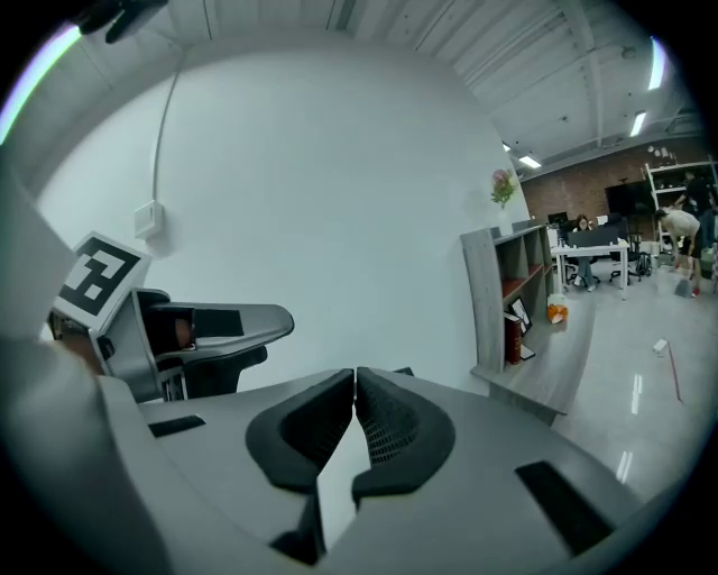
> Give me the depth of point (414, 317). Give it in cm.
Roughly 54.6 centimeters from the viewpoint.
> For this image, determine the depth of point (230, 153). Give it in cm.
About 35.6 centimeters.
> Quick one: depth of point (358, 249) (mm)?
I'd say 484 millimeters.
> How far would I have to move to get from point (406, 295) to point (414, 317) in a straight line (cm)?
roughly 8.0 centimeters
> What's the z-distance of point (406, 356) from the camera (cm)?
Approximately 53.8 centimeters.
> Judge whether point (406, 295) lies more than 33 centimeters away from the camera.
Yes.
